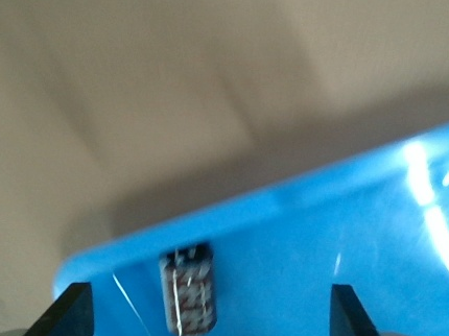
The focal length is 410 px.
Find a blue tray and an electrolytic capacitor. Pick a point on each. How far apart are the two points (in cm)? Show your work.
Blue tray: at (444, 224), depth ≈ 20.8 cm
Electrolytic capacitor: at (186, 268), depth ≈ 21.5 cm
Offset in the image plane ≈ 13.6 cm
Depth offset = 21.5 - 20.8 = 0.7 cm
Distance = sqrt(offset in the image plane^2 + depth offset^2) = sqrt(13.6^2 + 0.7^2) = 13.6 cm
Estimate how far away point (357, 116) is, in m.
0.198
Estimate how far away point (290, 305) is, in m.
0.239
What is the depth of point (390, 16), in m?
0.181
